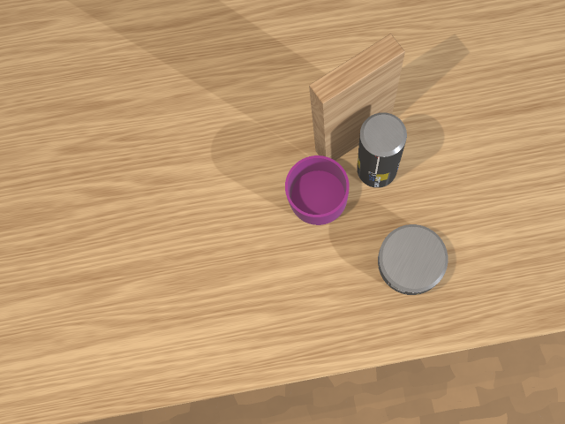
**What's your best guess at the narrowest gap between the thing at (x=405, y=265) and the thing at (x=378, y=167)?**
6.2 cm.

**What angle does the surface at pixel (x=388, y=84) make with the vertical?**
0 deg.

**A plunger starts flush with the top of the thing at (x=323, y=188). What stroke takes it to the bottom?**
4.7 cm.

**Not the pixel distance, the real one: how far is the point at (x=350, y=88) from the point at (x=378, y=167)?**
12.5 cm.

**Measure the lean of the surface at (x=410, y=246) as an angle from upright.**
90 deg.

